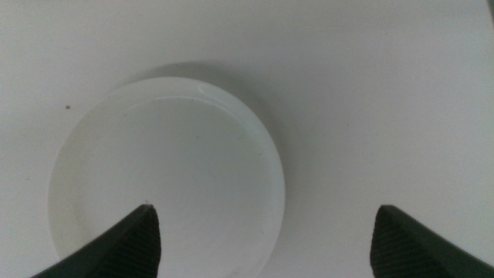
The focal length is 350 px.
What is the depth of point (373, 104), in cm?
28.8
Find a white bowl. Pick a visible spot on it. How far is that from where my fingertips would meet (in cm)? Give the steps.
Where the fingertips would meet: pixel (266, 231), depth ≈ 11.9 cm
White bowl: pixel (166, 174), depth ≈ 28.9 cm
Ahead = object depth − fingertip depth = 28.9 − 11.9 = 17.0 cm
Right of the fingertips ≈ -7.3 cm
Down from the fingertips ≈ -0.2 cm
Straight-line distance = √(ahead² + right² + down²) = √(17.0² + (-7.3)² + (-0.2)²) = 18.5 cm
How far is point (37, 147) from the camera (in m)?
0.301
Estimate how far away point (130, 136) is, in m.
0.294
